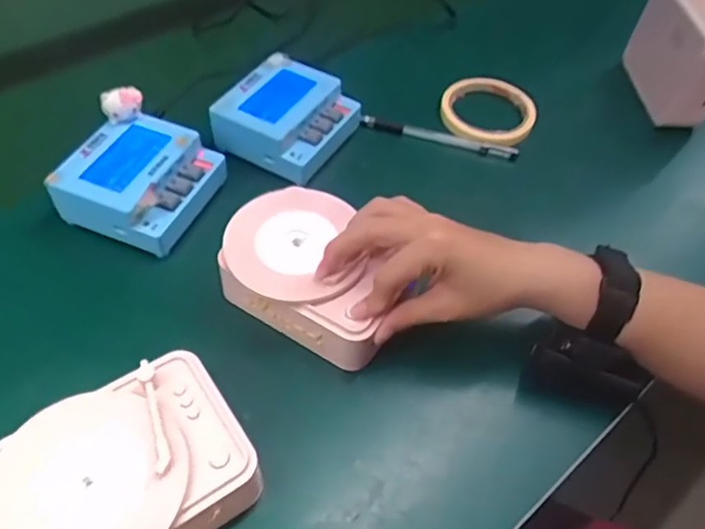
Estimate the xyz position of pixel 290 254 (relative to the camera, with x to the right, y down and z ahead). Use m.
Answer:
(-0.043, -0.007, 0.417)

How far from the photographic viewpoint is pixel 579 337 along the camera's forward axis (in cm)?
38.8

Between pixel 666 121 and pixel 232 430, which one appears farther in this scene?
pixel 666 121

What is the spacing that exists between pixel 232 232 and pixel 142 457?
160 millimetres

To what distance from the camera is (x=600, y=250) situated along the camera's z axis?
408mm

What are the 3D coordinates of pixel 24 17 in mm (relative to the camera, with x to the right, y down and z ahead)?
(-467, -351, 849)

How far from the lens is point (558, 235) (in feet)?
2.02

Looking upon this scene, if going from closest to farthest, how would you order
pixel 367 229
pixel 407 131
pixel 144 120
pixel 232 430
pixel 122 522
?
pixel 122 522 < pixel 232 430 < pixel 367 229 < pixel 144 120 < pixel 407 131

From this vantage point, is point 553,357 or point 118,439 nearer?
point 118,439

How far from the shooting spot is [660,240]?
0.62m

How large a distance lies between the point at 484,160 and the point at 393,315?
240mm

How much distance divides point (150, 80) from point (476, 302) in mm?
524

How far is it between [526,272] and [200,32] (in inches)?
19.89

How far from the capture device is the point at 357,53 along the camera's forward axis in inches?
33.71

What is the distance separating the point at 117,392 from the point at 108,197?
0.17m

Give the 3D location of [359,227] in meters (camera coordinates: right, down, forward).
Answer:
(0.004, -0.023, 0.379)

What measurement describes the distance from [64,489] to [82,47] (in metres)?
0.55

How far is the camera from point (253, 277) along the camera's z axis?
397 millimetres

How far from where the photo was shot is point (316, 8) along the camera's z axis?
847mm

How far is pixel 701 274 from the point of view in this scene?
2.127 feet

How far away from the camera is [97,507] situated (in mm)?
311

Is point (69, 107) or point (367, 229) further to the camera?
point (69, 107)

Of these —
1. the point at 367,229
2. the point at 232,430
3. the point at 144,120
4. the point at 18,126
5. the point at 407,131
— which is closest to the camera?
the point at 232,430
